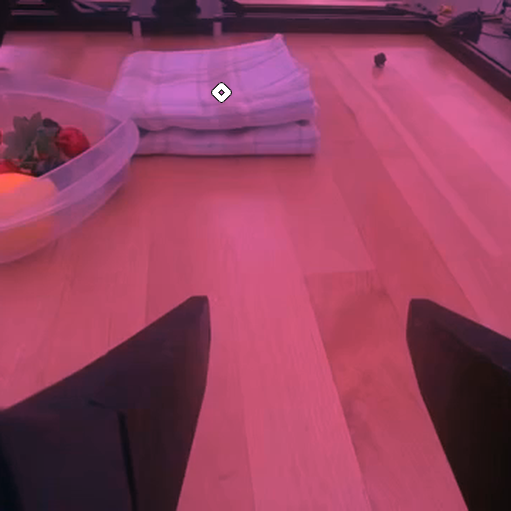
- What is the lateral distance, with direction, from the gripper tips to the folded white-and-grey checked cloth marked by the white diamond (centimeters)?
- left 4.4 centimeters
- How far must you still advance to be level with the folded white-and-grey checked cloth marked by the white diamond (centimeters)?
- 30.0 centimeters
